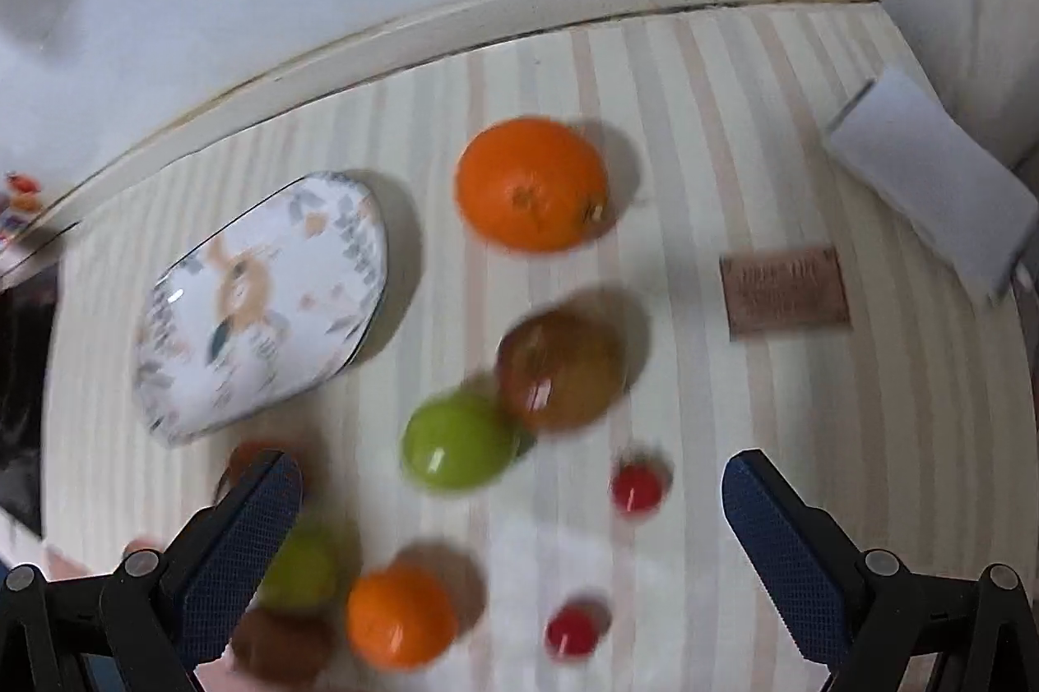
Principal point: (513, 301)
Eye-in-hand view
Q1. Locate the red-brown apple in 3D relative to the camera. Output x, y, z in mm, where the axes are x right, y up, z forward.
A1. (21, -25, 222)

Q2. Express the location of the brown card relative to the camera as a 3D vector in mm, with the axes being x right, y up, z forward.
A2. (149, 9, 250)

